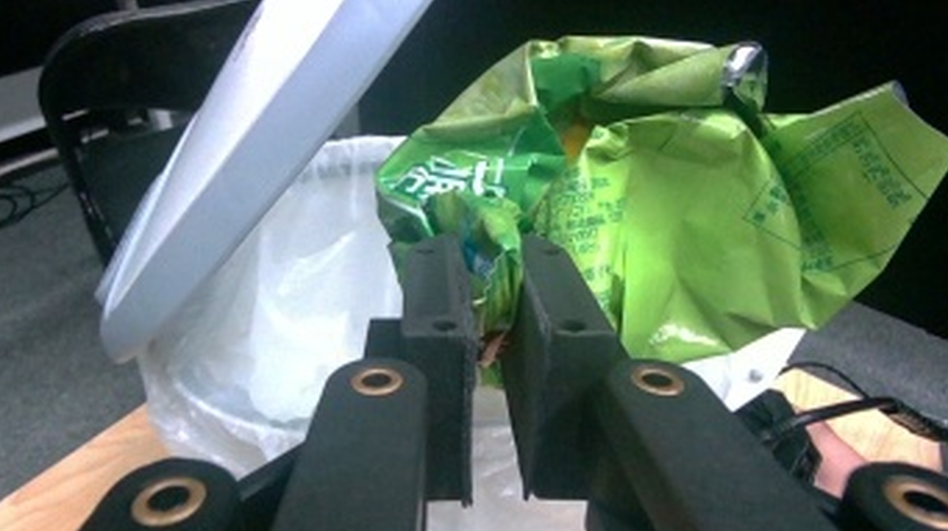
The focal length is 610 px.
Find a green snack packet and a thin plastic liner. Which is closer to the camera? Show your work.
Green snack packet: pixel (729, 212), depth ~ 12.2 cm
Thin plastic liner: pixel (246, 354), depth ~ 25.2 cm
Compare the depths: 12.2 < 25.2
Closer to the camera: green snack packet
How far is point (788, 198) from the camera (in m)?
0.12
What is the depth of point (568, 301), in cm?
8.4
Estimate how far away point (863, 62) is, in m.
1.08
